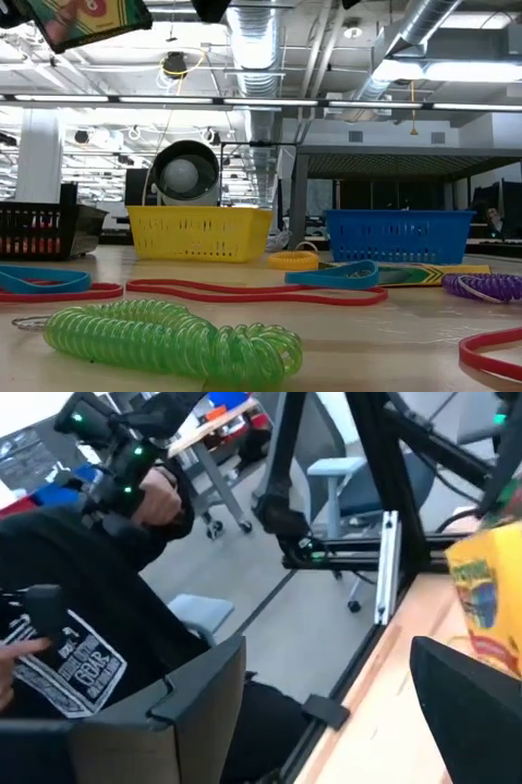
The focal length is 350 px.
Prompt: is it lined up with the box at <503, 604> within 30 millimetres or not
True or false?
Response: false

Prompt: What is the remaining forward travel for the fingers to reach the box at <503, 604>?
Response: 12 millimetres

